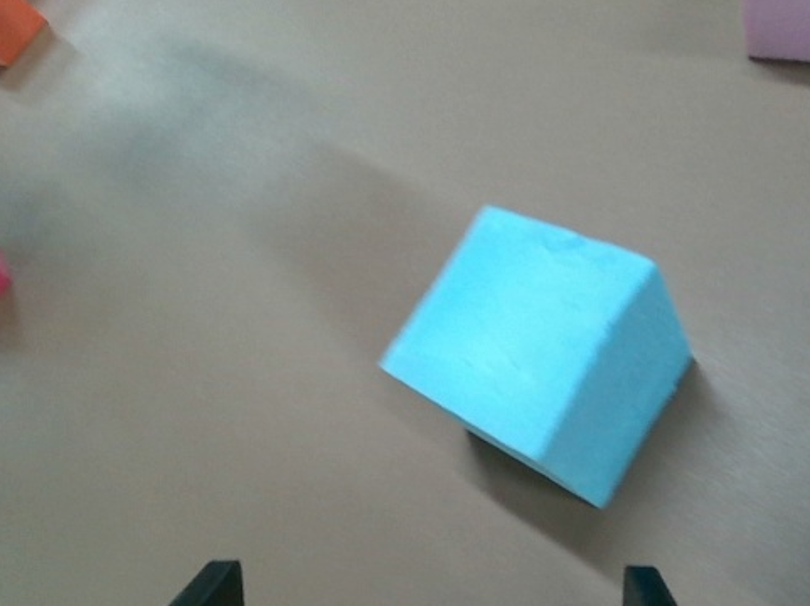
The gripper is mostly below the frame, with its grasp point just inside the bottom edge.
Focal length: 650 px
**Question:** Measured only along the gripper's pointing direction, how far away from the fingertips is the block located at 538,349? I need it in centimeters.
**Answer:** 1.6 centimetres.

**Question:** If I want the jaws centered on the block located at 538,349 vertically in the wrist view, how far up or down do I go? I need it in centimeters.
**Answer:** Up by 5.6 centimetres.

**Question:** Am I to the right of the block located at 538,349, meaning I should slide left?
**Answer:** No.

